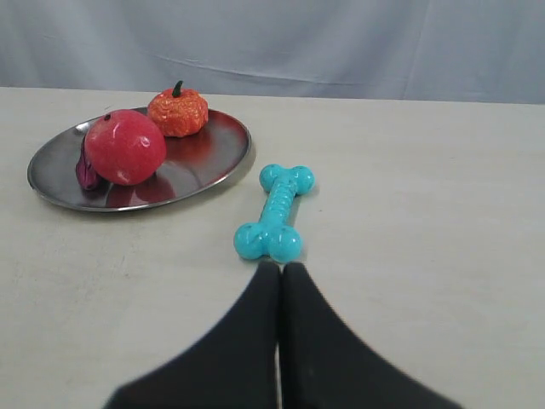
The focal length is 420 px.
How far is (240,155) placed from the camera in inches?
20.04

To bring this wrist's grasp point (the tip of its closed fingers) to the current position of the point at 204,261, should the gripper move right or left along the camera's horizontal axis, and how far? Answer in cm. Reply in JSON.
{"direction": "left", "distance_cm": 6.2}

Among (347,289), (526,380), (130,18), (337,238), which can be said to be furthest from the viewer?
(130,18)

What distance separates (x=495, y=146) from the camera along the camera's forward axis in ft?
1.727

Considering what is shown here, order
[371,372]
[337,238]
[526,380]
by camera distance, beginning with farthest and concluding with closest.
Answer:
[337,238]
[526,380]
[371,372]

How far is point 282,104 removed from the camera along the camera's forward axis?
2.168 feet

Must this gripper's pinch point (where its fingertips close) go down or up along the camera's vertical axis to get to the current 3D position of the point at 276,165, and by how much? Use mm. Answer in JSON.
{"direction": "up", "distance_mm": 57}

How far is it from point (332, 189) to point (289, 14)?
64.3cm

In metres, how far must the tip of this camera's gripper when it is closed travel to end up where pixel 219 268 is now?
0.256

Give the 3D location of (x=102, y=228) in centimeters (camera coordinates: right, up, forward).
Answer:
(-16.9, -4.1, 42.1)

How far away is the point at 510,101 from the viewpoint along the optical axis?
3.296 ft

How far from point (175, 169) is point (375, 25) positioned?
67.0 centimetres

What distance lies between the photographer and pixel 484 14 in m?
0.910

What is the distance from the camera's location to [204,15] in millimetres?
992

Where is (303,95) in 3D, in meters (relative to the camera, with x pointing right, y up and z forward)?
(0.081, 0.236, 1.074)

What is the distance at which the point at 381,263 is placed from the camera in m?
0.368

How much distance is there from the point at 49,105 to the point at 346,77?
659mm

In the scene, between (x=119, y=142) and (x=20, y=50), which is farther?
(x=20, y=50)

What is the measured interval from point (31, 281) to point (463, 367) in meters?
0.348

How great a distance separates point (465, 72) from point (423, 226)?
722mm

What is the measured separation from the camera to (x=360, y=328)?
31.3 centimetres

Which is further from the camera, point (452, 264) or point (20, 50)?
point (20, 50)

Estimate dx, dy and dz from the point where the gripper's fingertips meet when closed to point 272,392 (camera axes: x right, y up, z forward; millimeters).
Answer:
(-1, 5, -61)

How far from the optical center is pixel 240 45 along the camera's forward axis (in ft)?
3.352

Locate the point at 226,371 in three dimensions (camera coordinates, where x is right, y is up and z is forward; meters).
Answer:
(-0.007, -0.028, 0.063)

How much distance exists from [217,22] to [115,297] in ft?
2.652
